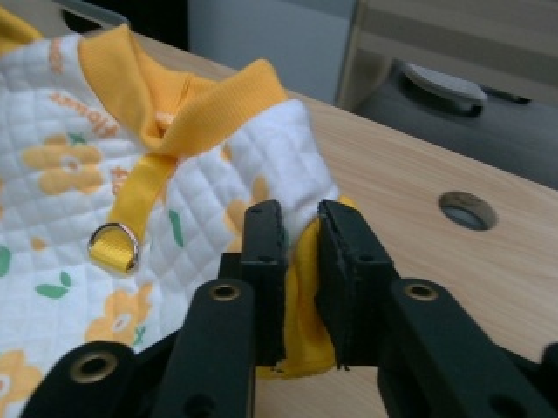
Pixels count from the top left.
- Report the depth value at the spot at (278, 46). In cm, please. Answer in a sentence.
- The camera sees the spot at (278, 46) at a depth of 143.4 cm.
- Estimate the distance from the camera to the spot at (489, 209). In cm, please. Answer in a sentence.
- Along the camera's viewing axis, the spot at (489, 209) is 33.3 cm out.
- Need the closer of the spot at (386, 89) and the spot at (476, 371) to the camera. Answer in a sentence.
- For the spot at (386, 89) versus the spot at (476, 371), closer to the camera is the spot at (476, 371).
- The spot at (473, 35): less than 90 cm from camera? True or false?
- False.
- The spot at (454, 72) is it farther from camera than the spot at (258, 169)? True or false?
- True.
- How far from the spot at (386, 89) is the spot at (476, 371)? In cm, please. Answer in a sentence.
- The vector from the spot at (476, 371) to the spot at (386, 89) has a length of 184.1 cm.
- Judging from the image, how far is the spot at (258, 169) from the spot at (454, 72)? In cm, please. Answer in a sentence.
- The real-world distance between the spot at (258, 169) and the spot at (454, 72) is approximately 130.8 cm.
